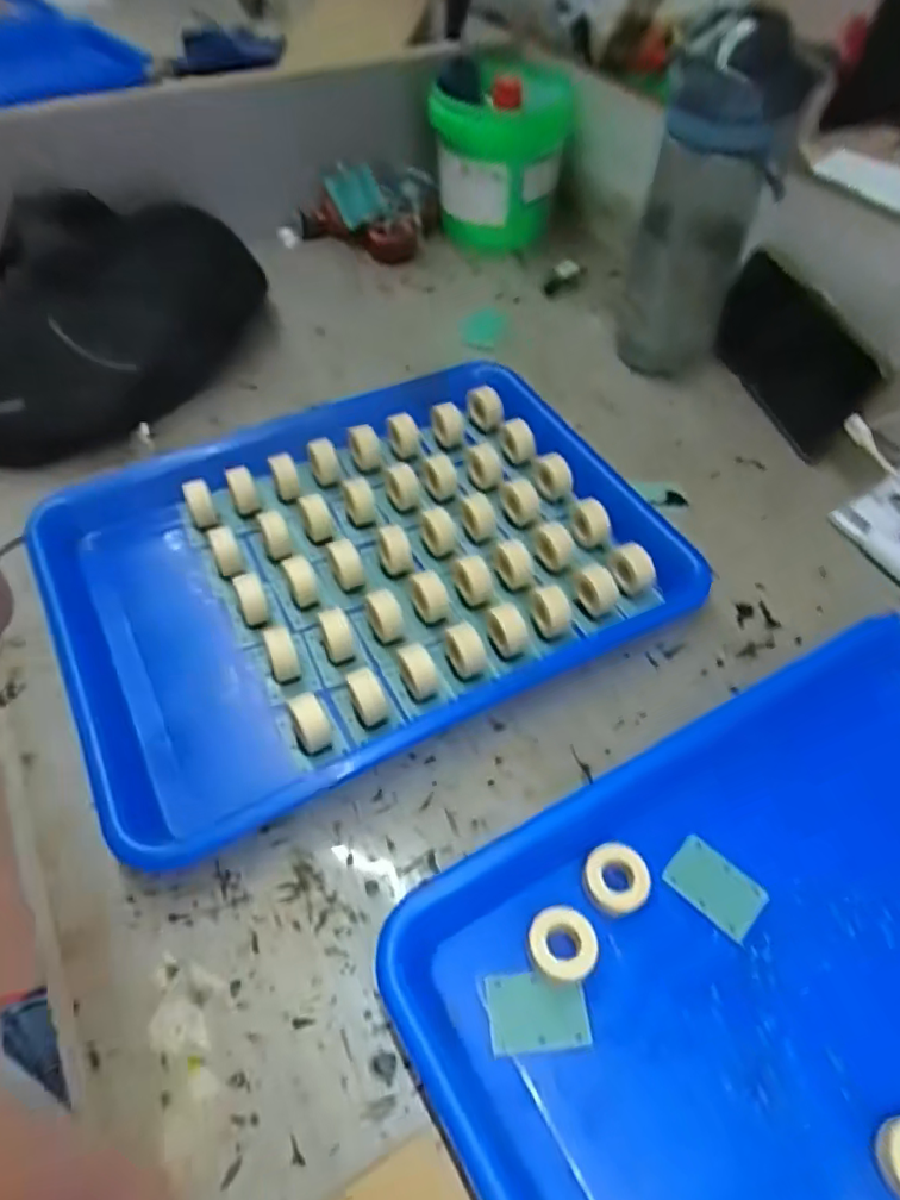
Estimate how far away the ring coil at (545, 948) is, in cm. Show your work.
Opposite edges: (563, 905), (563, 983)
Real span ≈ 3.2 cm
Apparent span = 983 − 905 = 78 px
Focal length ≈ 700 px
Depth = focal length × real span ÷ apparent span = 700 × 3.2 ÷ 78 = 28.7 cm
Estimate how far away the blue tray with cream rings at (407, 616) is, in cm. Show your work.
Opposite edges: (107, 845), (698, 549)
Real span ≈ 38.9 cm
Apparent span = √((698 − 107)² + (845 − 549)²) = 661 px
Depth = focal length × real span ÷ apparent span = 700 × 38.9 ÷ 661 = 41.2 cm
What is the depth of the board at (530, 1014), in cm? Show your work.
Opposite edges: (486, 1014), (588, 1014)
Real span ≈ 4.1 cm
Apparent span = 588 − 486 = 102 px
Depth = focal length × real span ÷ apparent span = 700 × 4.1 ÷ 102 = 28.1 cm
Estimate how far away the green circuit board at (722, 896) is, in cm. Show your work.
Opposite edges: (674, 854), (757, 920)
Real span ≈ 4.7 cm
Apparent span = √((757 − 674)² + (920 − 854)²) = 106 px
Depth = focal length × real span ÷ apparent span = 700 × 4.7 ÷ 106 = 31.0 cm
